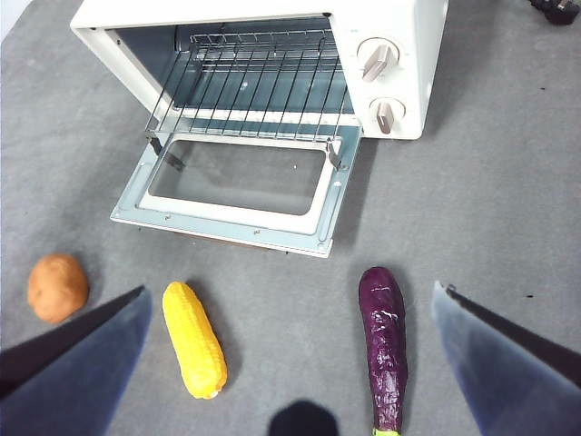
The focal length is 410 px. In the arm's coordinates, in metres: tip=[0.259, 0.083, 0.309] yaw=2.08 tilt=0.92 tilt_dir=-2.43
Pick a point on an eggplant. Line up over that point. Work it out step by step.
Eggplant: pixel (385, 345)
Where the gripper would land: (372, 395)
Offset right in the image ≈ 0.016 m
Offset up in the image ≈ 0.039 m
Image right, in the arm's axes = (cos(yaw), sin(yaw)) = (cos(2.08), sin(2.08)) = (-0.487, 0.873)
Image up, in the arm's axes = (-sin(yaw), cos(yaw)) = (-0.873, -0.487)
Move = offset right × image right + offset up × image up = 0.016 × (-0.487, 0.873) + 0.039 × (-0.873, -0.487) = (-0.042, -0.005) m
New position = tip + move = (0.259, 0.083) + (-0.042, -0.005) = (0.217, 0.078) m
Distance to move = √((-0.042)² + (-0.005)²) = 0.042 m
Lined up already (within 0.02 m)? 0.042 ≥ 0.02, so no
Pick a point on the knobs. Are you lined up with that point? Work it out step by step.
Knobs: pixel (378, 60)
Where the gripper would land: (372, 395)
Offset right in the image ≈ 0.038 m
Offset up in the image ≈ 0.245 m
Image right, in the arm's axes = (cos(yaw), sin(yaw)) = (cos(2.08), sin(2.08)) = (-0.487, 0.873)
Image up, in the arm's axes = (-sin(yaw), cos(yaw)) = (-0.873, -0.487)
Move = offset right × image right + offset up × image up = 0.038 × (-0.487, 0.873) + 0.245 × (-0.873, -0.487) = (-0.232, -0.086) m
New position = tip + move = (0.259, 0.083) + (-0.232, -0.086) = (0.027, -0.003) m
Distance to move = √((-0.232)² + (-0.086)²) = 0.247 m
Lined up (within 0.02 m)? 0.247 ≥ 0.02, so no
